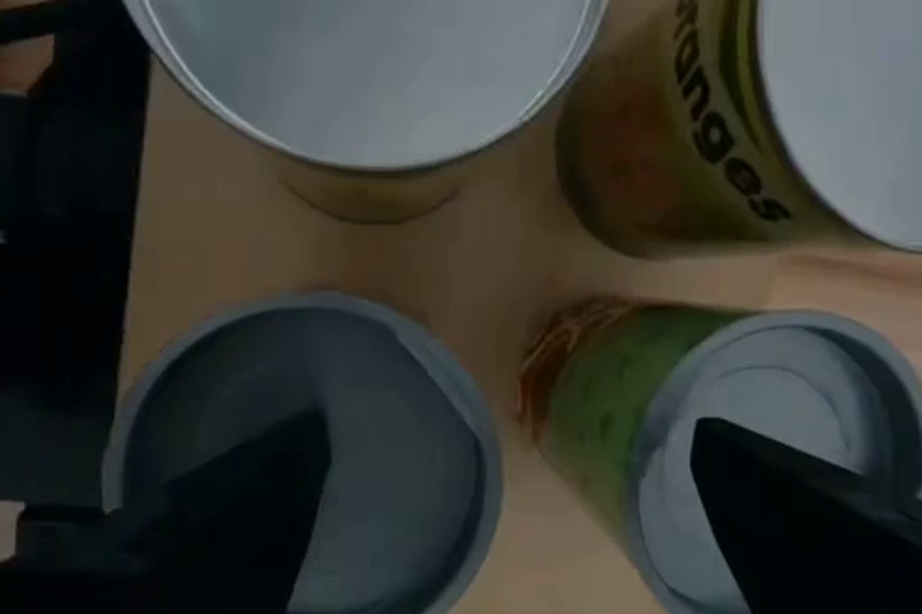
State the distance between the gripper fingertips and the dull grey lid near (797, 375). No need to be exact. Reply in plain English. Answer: Around 2in, I'd say.
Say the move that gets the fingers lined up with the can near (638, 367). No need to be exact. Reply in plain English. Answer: Move 1in to the right and 0in up to align with the can near (638, 367).
